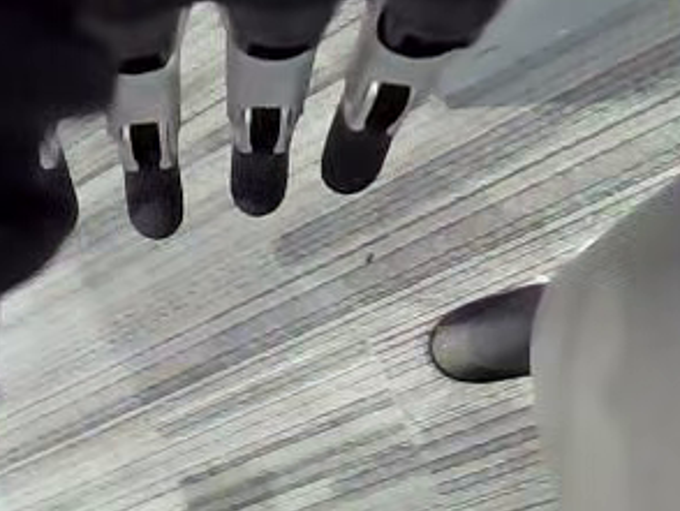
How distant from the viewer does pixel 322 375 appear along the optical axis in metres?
0.65

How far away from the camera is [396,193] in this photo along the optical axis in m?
0.66

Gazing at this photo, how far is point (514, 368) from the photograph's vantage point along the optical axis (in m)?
0.61

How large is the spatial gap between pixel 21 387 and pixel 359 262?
376mm

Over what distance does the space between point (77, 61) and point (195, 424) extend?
638 mm

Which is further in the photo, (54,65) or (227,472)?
(227,472)

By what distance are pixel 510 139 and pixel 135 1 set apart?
0.61 m

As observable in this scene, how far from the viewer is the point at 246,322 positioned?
0.67 metres

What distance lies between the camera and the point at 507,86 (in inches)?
25.95

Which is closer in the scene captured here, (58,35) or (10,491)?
(58,35)

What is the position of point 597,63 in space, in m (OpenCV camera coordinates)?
(0.198, -0.149, 0.653)

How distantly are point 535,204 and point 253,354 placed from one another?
27.1cm

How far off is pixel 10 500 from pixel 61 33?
0.75 m

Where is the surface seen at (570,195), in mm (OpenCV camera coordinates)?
(181, -45, 644)

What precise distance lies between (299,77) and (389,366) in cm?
51.6

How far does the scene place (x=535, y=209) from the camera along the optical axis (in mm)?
646

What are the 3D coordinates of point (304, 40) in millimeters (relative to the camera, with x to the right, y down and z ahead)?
(-7, -38, 135)

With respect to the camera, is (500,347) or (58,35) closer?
(58,35)

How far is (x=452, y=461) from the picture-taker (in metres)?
0.63

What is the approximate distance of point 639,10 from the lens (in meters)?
0.65

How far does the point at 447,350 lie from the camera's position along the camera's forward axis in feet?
2.08
